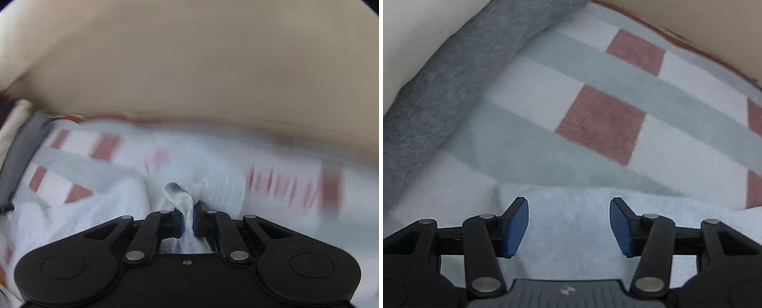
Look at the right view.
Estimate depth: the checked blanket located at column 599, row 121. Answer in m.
It's roughly 0.246 m from the lens.
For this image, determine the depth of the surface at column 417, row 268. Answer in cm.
That's 6.4 cm.
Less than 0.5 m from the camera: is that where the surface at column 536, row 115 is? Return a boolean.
true
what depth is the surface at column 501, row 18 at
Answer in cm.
Roughly 18.8 cm from the viewpoint.
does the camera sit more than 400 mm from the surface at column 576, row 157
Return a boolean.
false
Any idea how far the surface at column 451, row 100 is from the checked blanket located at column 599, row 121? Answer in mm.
128 mm or so.
